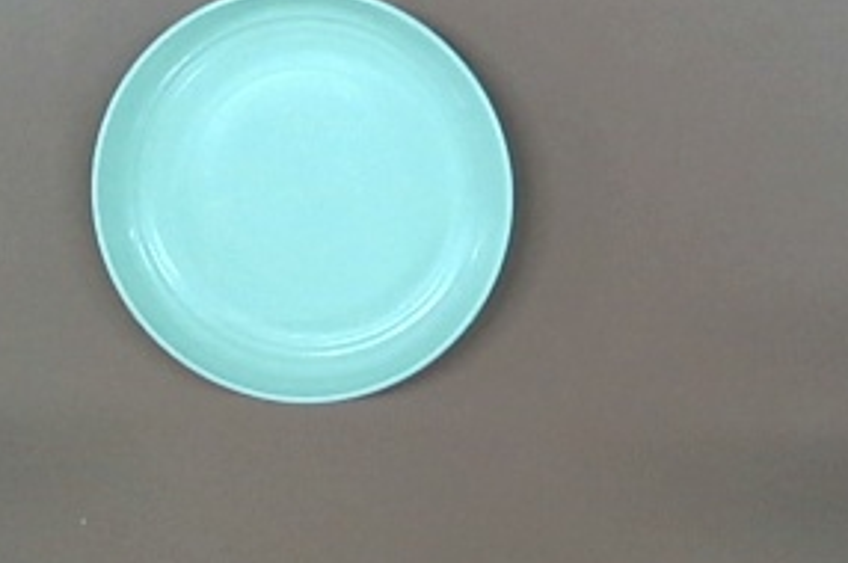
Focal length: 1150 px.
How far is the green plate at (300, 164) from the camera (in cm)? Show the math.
Real size: about 19.8 cm
Opposite edges: (93, 194), (511, 194)
Size in the image = 511 - 93 = 418 px
Depth = focal length * real size / size in the image = 1150 * 19.8 / 418 = 54.5 cm
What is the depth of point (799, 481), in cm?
57.6
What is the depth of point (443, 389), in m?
0.58
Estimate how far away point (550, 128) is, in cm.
55.5
